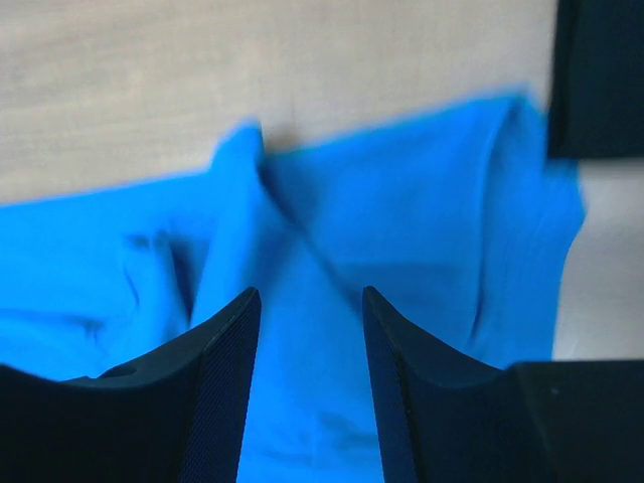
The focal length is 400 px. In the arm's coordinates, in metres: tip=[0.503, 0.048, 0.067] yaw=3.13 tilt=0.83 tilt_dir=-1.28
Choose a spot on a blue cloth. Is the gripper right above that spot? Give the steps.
Blue cloth: at (444, 210)
Going straight down, the gripper lands at: (344, 275)
Offset right in the picture ≈ 0.047 m
Offset up in the picture ≈ 0.031 m
Picture right, in the arm's axes = (cos(yaw), sin(yaw)) = (cos(3.13), sin(3.13)) = (-1.000, 0.012)
Picture up, in the arm's axes = (-sin(yaw), cos(yaw)) = (-0.012, -1.000)
Move = offset right · picture right + offset up · picture up = 0.047 · (-1.000, 0.012) + 0.031 · (-0.012, -1.000) = (-0.047, -0.030) m
Target = tip + move = (0.503, 0.048) + (-0.047, -0.030) = (0.456, 0.018) m
Length of the move = √((-0.047)² + (-0.030)²) = 0.056 m
Lined up (within 0.02 m)? 0.056 ≥ 0.02, so no
